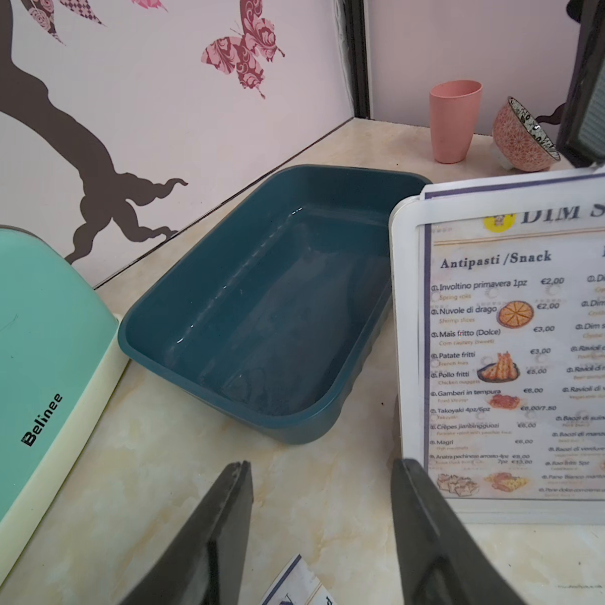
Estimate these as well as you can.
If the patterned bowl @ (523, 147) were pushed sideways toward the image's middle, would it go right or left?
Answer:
Left
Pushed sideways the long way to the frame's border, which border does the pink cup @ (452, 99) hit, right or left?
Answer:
Left
